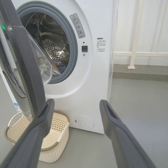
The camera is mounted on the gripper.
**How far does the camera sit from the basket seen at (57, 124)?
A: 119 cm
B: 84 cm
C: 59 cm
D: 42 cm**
C

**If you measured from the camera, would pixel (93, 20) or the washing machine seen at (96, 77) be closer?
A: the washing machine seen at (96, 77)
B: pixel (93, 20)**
B

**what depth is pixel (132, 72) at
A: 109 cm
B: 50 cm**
A

